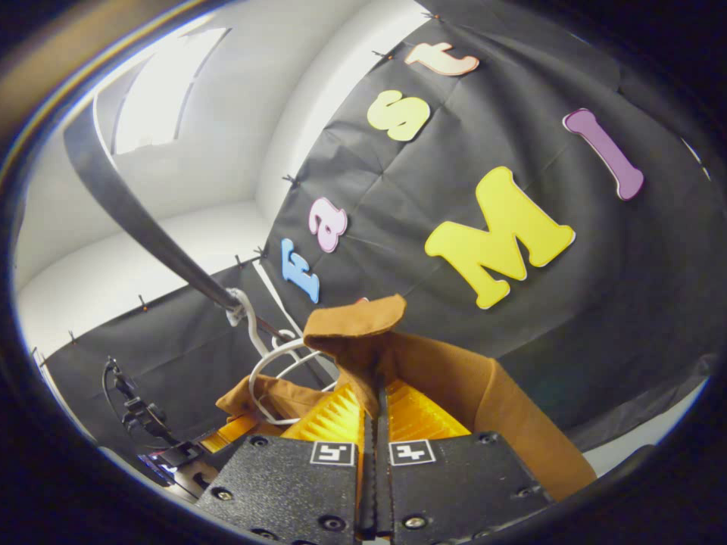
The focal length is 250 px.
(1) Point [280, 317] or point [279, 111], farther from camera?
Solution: point [279, 111]
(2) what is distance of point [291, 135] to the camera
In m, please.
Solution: 1.61 metres
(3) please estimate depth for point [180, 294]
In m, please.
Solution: 1.24 metres
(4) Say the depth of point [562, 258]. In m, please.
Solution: 0.46 metres
